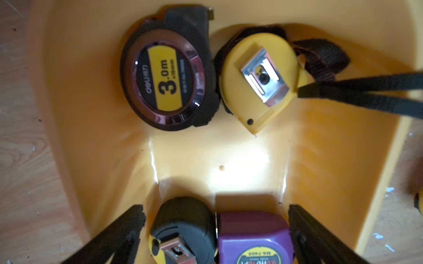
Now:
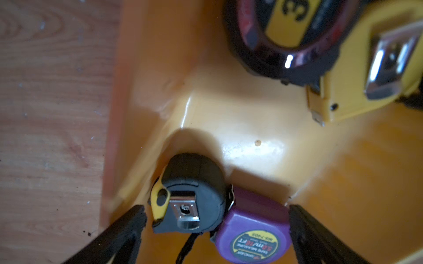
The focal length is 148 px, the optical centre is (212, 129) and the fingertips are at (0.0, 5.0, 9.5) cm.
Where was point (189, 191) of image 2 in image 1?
[173, 233]
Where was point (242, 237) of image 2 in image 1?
[241, 260]
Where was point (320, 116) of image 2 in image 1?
[248, 129]
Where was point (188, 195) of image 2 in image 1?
[173, 237]
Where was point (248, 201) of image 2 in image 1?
[234, 223]
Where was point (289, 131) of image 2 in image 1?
[241, 148]
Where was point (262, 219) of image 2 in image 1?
[251, 236]
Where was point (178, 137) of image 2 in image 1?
[159, 189]
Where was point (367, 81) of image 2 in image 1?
[258, 95]
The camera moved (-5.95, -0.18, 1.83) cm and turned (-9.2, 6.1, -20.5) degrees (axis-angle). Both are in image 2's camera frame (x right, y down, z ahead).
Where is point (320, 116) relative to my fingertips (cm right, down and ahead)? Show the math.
Match in image 1: (248, 129)
Lens distortion: small
Without the rotation = (248, 129) rotated by (9.2, -6.1, 20.5) degrees = (234, 116)
Shift in x = 234 - 320 = -86 px
Pixels from centre = 234 - 212 = 22 px
Depth = (focal length * move right - pixels from centre * move ahead) / shift = (148 * (-5.95) - 22 * 1.83) / (-86) = (-880.6 - 40.26) / (-86) = -920.86 / (-86) = 10.7 cm
Right of the camera = (x - centre x) * depth / focal length = (320 - 212) * 10.7 / 148 = 7.8 cm
Down from the camera = (y - centre y) * depth / focal length = (116 - 129) * 10.7 / 148 = -0.9 cm
Offset = (right, down, depth) - fingertips = (7.8, -0.9, 10.7) - (0.0, 5.0, 9.5) = (7.8, -5.9, 1.2) cm
Would closing now pinch that exact spot? no
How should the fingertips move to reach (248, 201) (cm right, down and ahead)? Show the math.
Match in image 1: (234, 223)
Lens distortion: small
Without the rotation = (234, 223) rotated by (9.2, -6.1, 20.5) degrees = (190, 192)
Shift in x = 190 - 248 = -58 px
Pixels from centre = 190 - 212 = -22 px
Depth = (focal length * move right - pixels from centre * move ahead) / shift = (148 * (-5.95) - (-22) * 1.83) / (-58) = (-880.6 - (-40.26)) / (-58) = -840.34 / (-58) = 14.5 cm
Right of the camera ~ 3.5 cm
Down from the camera ~ 6.7 cm
Offset = (right, down, depth) - fingertips = (3.5, 6.7, 14.5) - (0.0, 5.0, 9.5) = (3.5, 1.7, 5.0) cm
Would closing now pinch that exact spot? no
